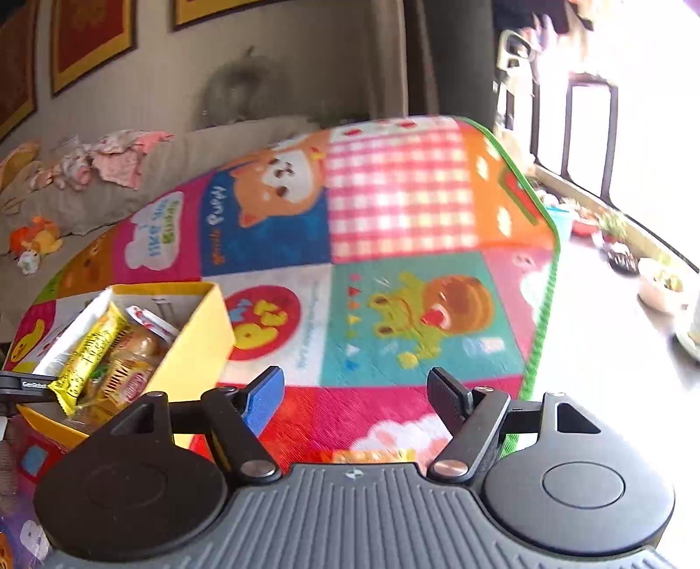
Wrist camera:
Please report the distance between the lens and the open yellow cardboard box at <197, 346>.
~26.5 cm
Which of point <440, 323> or point <367, 19> is the shorter distance from the camera?
point <440, 323>
How far is point <411, 423> from where the picture was taken?
~25.0 cm
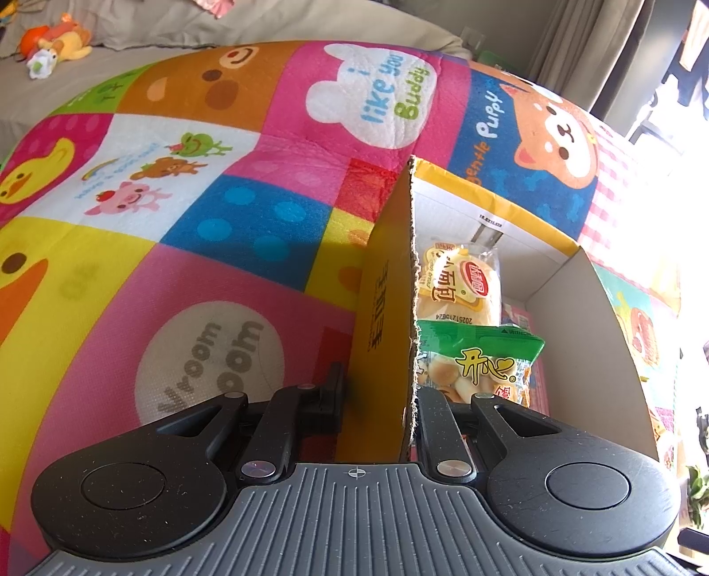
Please report the distance between the lens and the bun packet at <461, 284>.
~17.8 cm
Which of point <309, 55> or the green snack bag at <479, 359> is the shorter distance from the camera?
the green snack bag at <479, 359>
How far is point <355, 31> from where the picture was taken?
~71.1 cm
